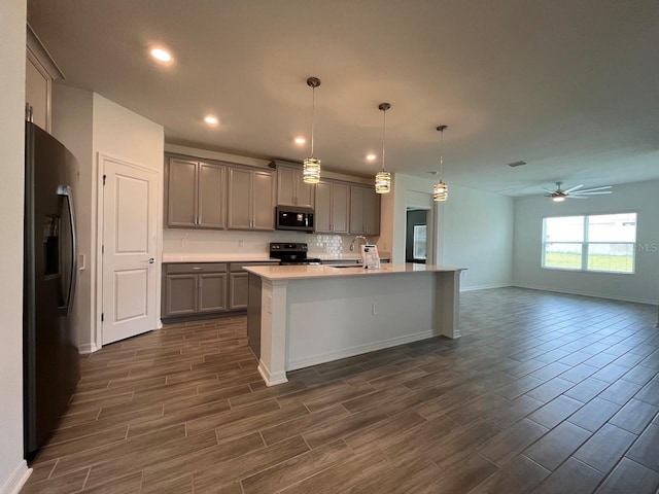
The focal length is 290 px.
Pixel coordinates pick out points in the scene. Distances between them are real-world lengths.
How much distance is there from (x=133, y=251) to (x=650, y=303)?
31.7ft

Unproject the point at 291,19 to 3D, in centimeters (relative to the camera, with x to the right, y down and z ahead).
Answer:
(-25, -151, 189)

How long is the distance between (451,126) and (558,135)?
1.47 m

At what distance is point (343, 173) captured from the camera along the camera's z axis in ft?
19.8

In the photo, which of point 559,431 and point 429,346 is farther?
point 429,346

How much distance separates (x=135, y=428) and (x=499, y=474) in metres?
2.17

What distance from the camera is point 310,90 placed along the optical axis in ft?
9.05

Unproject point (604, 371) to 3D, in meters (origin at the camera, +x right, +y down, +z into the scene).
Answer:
(2.71, 1.22, 2.80)

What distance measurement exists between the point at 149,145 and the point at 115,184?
27.7 inches

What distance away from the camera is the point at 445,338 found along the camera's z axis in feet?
12.1

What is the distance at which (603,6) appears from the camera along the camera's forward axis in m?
1.71

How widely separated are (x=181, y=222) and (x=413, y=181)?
4.64 meters

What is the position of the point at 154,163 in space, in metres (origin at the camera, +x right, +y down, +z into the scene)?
(-2.22, -1.07, 3.63)

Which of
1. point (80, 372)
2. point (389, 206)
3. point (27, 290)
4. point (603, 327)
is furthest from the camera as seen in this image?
point (389, 206)

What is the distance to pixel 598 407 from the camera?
7.16 feet

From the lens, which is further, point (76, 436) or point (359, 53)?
point (359, 53)

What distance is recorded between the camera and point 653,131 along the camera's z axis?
3.48 m

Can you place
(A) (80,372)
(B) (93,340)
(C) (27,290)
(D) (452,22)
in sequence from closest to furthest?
(C) (27,290)
(D) (452,22)
(A) (80,372)
(B) (93,340)

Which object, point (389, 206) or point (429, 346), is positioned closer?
point (429, 346)

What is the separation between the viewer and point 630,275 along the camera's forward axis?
639 cm

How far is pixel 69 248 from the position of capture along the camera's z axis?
6.23 feet

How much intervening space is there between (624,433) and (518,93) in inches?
111

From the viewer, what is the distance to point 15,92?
136 cm
